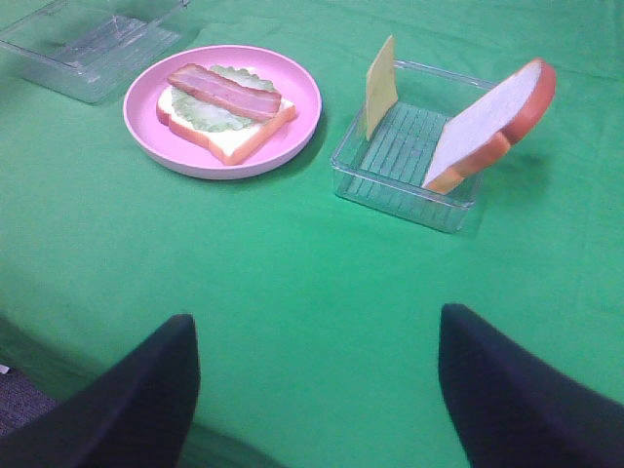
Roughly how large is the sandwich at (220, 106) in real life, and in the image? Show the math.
Real size ≈ 13.0 cm
Edge pixels: (170, 75), (270, 137)
Apparent size = √((270 - 170)² + (137 - 75)²) = 118 px
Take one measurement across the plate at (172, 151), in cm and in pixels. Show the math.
Real size ≈ 20.1 cm
Edge pixels: (123, 112), (320, 112)
Apparent size = 320 - 123 = 197 px
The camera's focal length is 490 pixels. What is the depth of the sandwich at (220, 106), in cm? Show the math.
Depth = focal length · real size / apparent size = 490 · 13.0 / 118 = 54.0 cm
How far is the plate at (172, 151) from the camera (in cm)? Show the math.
Depth = focal length · real size / apparent size = 490 · 20.1 / 197 = 50.0 cm
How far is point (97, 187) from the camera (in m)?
0.47
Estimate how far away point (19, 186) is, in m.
0.46
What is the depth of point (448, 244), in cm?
44.5
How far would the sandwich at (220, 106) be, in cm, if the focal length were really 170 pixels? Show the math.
Depth = focal length · real size / apparent size = 170 · 13.0 / 118 = 18.7 cm
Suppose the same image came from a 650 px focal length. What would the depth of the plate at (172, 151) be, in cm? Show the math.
Depth = focal length · real size / apparent size = 650 · 20.1 / 197 = 66.3 cm
